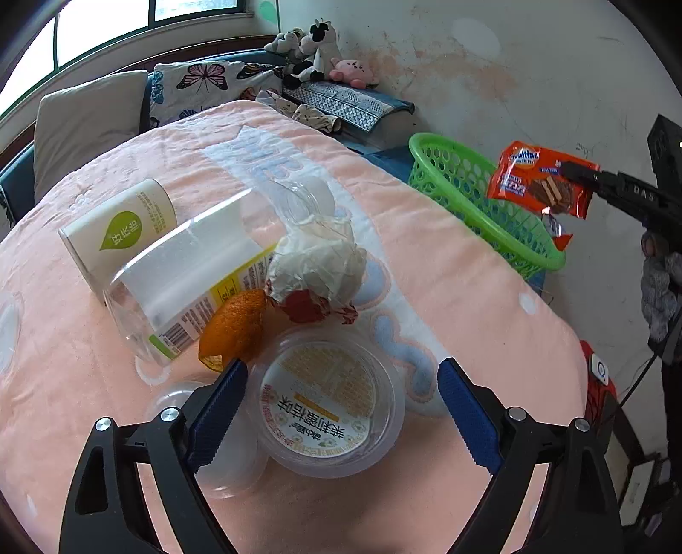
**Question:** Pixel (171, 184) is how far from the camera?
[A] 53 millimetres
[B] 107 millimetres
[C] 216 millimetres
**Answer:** C

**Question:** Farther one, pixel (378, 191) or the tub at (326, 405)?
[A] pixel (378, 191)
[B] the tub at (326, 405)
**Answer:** A

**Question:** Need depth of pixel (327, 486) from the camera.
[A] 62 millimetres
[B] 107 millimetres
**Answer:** B

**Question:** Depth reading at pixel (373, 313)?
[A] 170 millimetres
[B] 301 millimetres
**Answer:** A

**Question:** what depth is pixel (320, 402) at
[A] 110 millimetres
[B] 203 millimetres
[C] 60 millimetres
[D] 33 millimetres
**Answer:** A

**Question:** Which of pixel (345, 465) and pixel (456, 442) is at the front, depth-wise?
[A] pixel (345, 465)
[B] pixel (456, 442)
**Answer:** A

